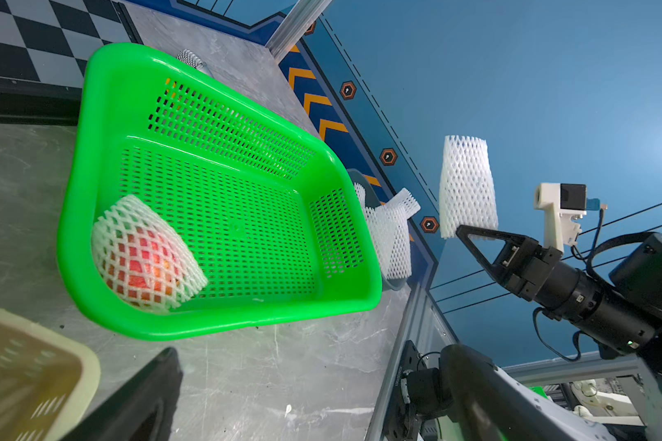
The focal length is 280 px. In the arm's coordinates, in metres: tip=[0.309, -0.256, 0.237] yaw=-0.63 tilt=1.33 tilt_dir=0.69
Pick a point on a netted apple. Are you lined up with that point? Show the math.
Netted apple: pixel (145, 257)
Spot straight below the gripper: (109, 426)
Error right in the image ≈ -0.039 m, after correcting for the viewing angle (in raw pixels, the point is right of the landing spot)
Error up in the image ≈ 0.092 m
Image right, in the arm's axes = (cos(yaw), sin(yaw)) = (cos(-0.63), sin(-0.63)) = (0.808, -0.589)
Image up, in the arm's axes = (-sin(yaw), cos(yaw)) = (0.589, 0.808)
Move = error right × image right + error up × image up = -0.039 × (0.808, -0.589) + 0.092 × (0.589, 0.808) = (0.023, 0.097) m
Goal = tip + move = (0.309, -0.256) + (0.023, 0.097) = (0.332, -0.159) m
Length of the move = √(0.023² + 0.097²) = 0.100 m
Lined up (within 0.02 m)? 0.100 ≥ 0.02, so no
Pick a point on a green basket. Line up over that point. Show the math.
Green basket: pixel (230, 325)
Spot straight below the gripper: (109, 426)
Error right in the image ≈ 0.030 m
Error up in the image ≈ 0.053 m
Image right, in the arm's axes = (cos(yaw), sin(yaw)) = (cos(-0.63), sin(-0.63)) = (0.808, -0.589)
Image up, in the arm's axes = (-sin(yaw), cos(yaw)) = (0.589, 0.808)
Move = error right × image right + error up × image up = 0.030 × (0.808, -0.589) + 0.053 × (0.589, 0.808) = (0.055, 0.025) m
Goal = tip + move = (0.309, -0.256) + (0.055, 0.025) = (0.364, -0.231) m
Length of the move = √(0.055² + 0.025²) = 0.060 m
Lined up already (within 0.02 m)? 0.060 ≥ 0.02, so no
